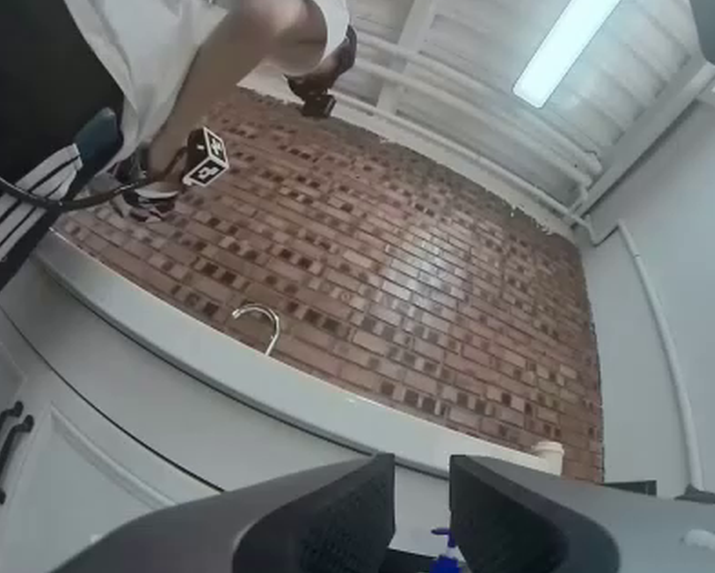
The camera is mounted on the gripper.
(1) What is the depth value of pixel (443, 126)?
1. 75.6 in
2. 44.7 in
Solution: 1. 75.6 in
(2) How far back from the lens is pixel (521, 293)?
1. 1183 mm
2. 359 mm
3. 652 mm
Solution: 1. 1183 mm
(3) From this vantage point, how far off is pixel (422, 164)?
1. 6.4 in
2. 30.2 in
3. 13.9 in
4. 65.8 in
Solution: 4. 65.8 in
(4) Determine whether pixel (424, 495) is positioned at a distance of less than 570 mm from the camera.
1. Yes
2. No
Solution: 1. Yes
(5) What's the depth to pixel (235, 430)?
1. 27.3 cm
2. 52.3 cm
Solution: 1. 27.3 cm
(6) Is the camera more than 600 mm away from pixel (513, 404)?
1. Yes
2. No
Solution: 1. Yes
